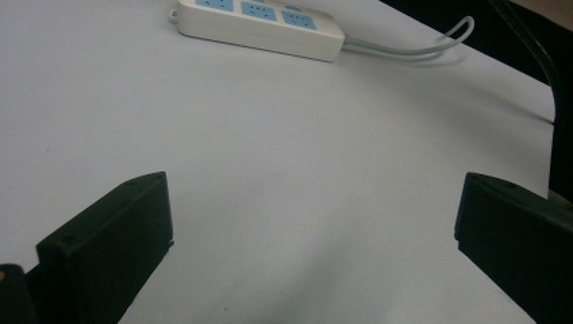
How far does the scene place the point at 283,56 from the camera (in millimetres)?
300

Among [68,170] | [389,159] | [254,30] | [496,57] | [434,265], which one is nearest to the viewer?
[68,170]

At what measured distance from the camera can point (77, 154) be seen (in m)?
0.161

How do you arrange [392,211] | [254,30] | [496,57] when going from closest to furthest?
[392,211] → [254,30] → [496,57]

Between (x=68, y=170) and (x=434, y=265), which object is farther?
(x=434, y=265)

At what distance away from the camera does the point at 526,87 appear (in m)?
0.442

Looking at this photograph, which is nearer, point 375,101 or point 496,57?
point 375,101

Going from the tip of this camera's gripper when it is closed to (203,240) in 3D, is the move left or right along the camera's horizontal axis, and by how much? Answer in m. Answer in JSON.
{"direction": "left", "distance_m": 0.051}

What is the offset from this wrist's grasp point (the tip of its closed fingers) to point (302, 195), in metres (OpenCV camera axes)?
(0.000, 0.013, 0.071)

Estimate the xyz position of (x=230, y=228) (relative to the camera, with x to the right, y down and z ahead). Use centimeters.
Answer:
(-3.0, 3.5, 15.6)

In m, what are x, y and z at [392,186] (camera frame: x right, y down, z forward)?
(0.076, 0.018, 0.212)

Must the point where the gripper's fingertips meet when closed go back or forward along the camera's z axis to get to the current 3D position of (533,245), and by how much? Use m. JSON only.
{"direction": "back", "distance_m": 0.045}

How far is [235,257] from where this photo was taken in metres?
0.146

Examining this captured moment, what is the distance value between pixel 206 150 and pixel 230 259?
7.4 centimetres

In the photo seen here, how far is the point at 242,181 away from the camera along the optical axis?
0.179 metres

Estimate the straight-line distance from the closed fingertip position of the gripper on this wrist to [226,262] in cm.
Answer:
6.4

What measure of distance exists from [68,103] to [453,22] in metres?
0.630

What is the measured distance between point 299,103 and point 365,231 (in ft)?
0.406

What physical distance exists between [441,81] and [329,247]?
304 millimetres

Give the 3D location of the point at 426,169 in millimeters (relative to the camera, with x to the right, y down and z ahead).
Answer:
(113, 6, 237)

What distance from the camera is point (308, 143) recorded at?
0.717 ft

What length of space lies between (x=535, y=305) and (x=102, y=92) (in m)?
0.239

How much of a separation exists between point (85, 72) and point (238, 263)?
177 millimetres

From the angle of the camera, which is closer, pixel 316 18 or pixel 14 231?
pixel 14 231

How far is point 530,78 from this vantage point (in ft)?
1.558

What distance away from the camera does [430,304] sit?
157 millimetres

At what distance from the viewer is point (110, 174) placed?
0.517ft
